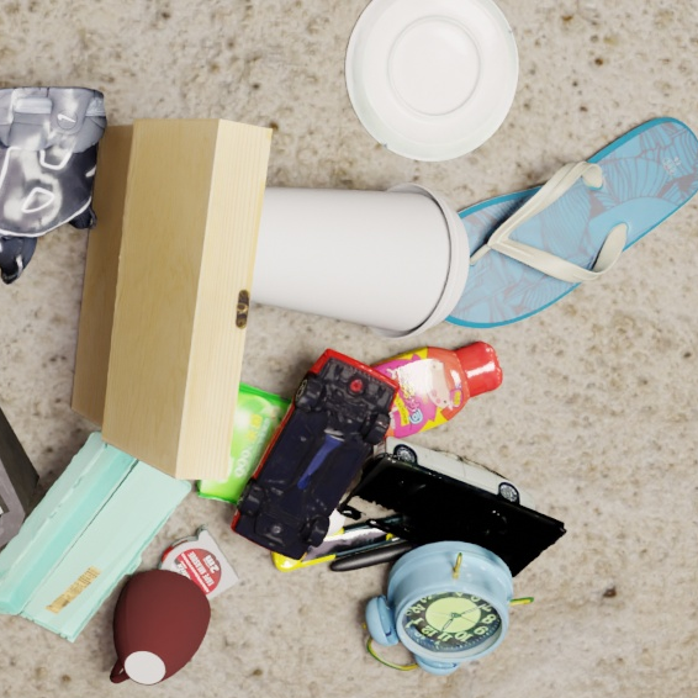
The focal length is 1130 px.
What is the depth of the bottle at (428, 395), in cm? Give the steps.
Endpoints: (390, 411), (502, 374)
Actual size ≈ 10.7 cm
Apparent size = √((502 − 390)² + (411 − 374)²) = 118 px
Distance = focal length × actual size / apparent size = 1130 × 10.7 / 118 = 102.5 cm
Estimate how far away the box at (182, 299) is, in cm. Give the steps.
Endpoints: (194, 120), (146, 463)
Actual size ≈ 26.9 cm
Apparent size = √((194 − 146)² + (463 − 120)²) = 346 px
Distance = focal length × actual size / apparent size = 1130 × 26.9 / 346 = 87.9 cm
